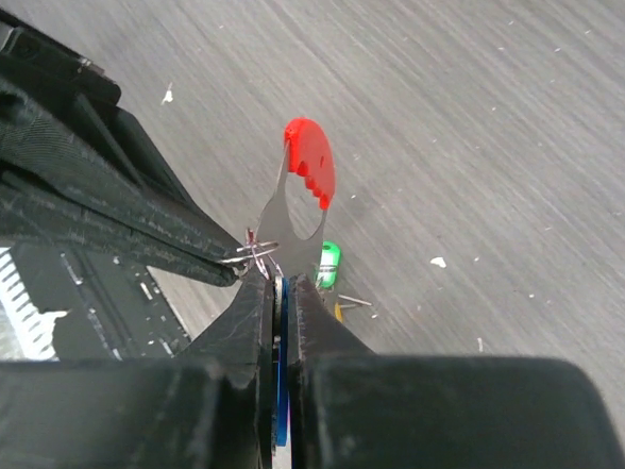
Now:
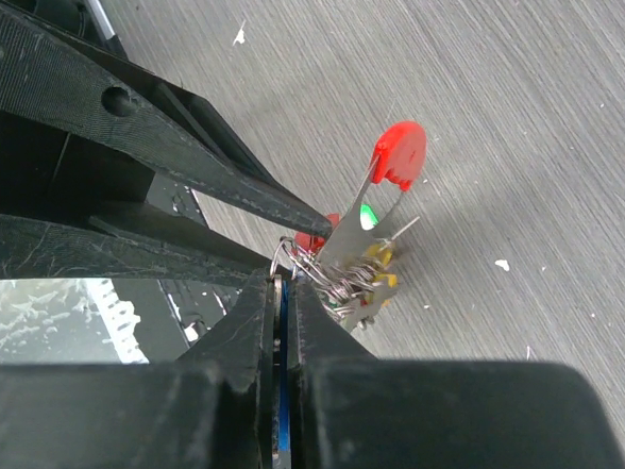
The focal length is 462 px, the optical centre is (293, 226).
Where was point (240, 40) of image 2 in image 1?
[168, 99]
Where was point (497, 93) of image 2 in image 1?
[403, 111]
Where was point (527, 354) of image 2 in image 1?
[480, 346]
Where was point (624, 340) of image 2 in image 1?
[566, 315]
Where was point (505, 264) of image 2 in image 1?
[441, 261]
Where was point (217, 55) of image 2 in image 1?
[147, 115]
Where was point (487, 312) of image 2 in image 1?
[433, 310]
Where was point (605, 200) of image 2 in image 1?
[516, 188]
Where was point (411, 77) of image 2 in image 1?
[326, 108]
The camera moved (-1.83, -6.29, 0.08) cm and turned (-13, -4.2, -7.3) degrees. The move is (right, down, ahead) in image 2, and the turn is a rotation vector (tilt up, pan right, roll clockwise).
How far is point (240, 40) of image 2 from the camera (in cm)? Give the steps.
Match in image 1: (168, 99)
Lens distortion: small
With the camera's turn undone = (168, 99) rotated by (13, 4.2, 7.3) degrees = (219, -35)
Shift in y = -35 - 40 = -75 px
Pixels from centre = -35 - 226 = -261 px
Depth = (focal length × move down - pixels from centre × move ahead) / shift = (462 × (-6.29) - (-261) × 0.08) / (-75) = (-2905.98 - (-20.88)) / (-75) = -2885.1 / (-75) = 38.5 cm
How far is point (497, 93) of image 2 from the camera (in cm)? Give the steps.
Match in image 1: (403, 111)
Lens distortion: small
With the camera's turn undone = (403, 111) rotated by (13, 4.2, 7.3) degrees = (473, 6)
Shift in y = 6 - 93 = -87 px
Pixels from centre = 6 - 226 = -220 px
Depth = (focal length × move down - pixels from centre × move ahead) / shift = (462 × (-6.29) - (-220) × 0.08) / (-87) = (-2905.98 - (-17.6)) / (-87) = -2888.38 / (-87) = 33.2 cm
